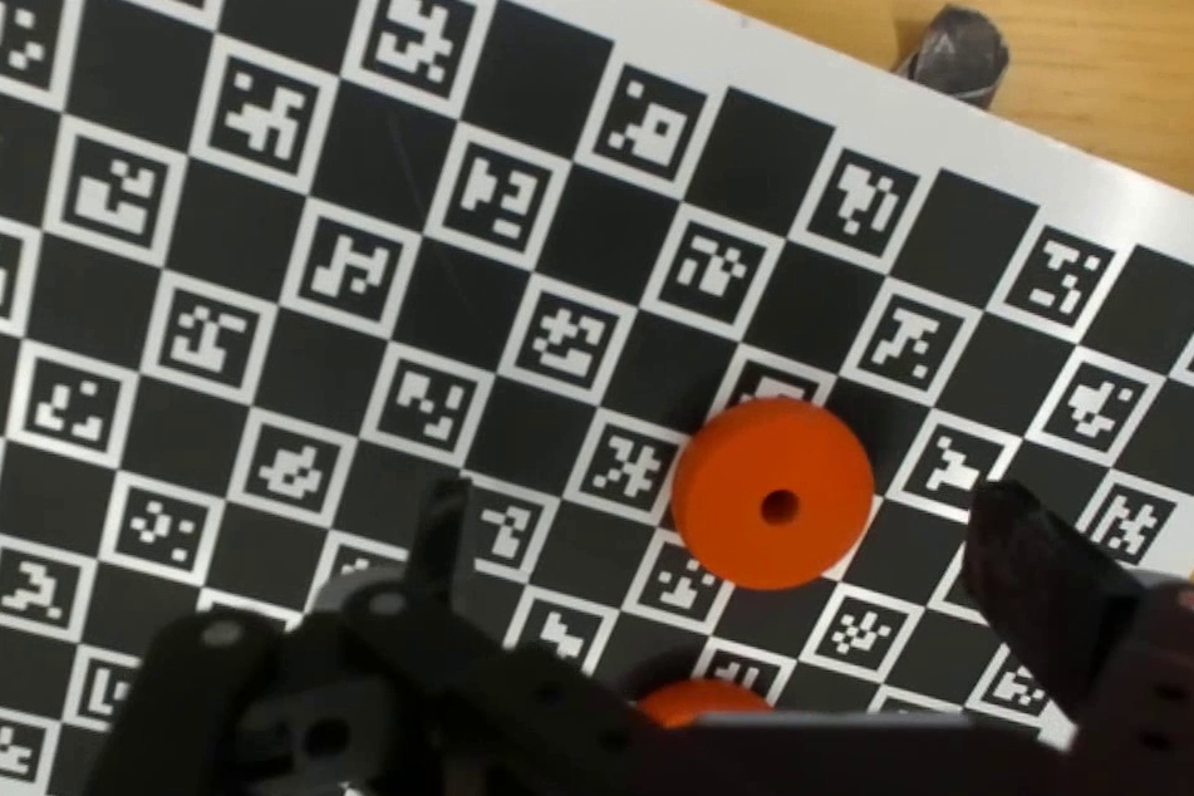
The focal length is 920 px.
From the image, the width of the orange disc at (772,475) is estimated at 3.6 cm.
